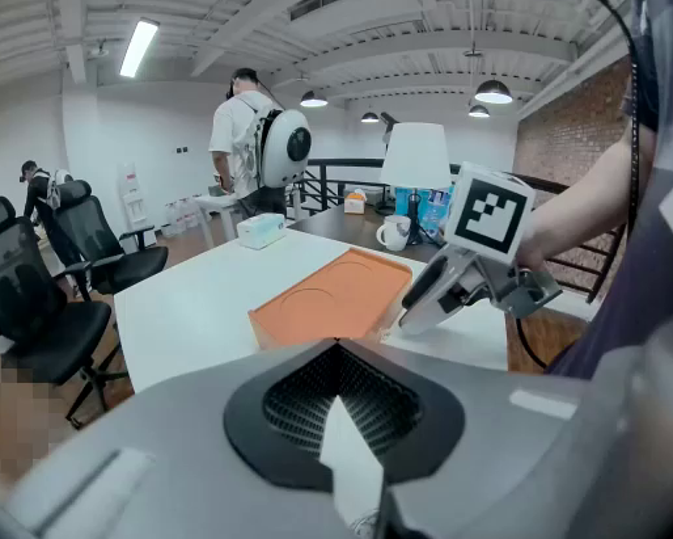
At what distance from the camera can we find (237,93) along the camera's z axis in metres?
0.86

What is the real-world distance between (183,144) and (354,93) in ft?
12.65

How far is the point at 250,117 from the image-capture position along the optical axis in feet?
2.72

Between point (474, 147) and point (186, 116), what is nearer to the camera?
point (186, 116)

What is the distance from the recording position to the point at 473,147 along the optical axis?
11.449 feet

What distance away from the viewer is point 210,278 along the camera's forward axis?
18.00 inches

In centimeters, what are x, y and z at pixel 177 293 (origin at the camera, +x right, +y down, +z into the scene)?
(-38.3, 6.6, 39.9)

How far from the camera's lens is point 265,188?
3.578 feet

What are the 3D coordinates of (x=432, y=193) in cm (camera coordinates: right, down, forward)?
(32.8, -25.1, 60.3)

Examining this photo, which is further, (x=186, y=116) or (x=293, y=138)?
(x=186, y=116)

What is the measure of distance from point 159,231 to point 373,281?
12.813 feet

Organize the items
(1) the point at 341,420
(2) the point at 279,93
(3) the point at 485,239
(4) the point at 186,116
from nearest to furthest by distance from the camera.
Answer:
(3) the point at 485,239 < (1) the point at 341,420 < (4) the point at 186,116 < (2) the point at 279,93

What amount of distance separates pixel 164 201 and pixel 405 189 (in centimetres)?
369.2

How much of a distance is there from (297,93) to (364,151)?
87.56 inches

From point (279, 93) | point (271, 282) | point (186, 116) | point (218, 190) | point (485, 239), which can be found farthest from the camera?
point (279, 93)

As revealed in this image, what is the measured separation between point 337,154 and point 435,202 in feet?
16.43

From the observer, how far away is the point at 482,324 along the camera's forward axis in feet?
1.06

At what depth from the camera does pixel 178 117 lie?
215.2 centimetres

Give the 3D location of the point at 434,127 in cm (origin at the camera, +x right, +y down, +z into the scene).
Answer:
(26.3, -36.6, 41.6)

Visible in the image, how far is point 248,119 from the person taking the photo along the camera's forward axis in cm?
83.1

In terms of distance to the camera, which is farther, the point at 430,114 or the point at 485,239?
the point at 430,114

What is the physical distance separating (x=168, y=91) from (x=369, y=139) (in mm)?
4537

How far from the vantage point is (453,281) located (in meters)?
0.19
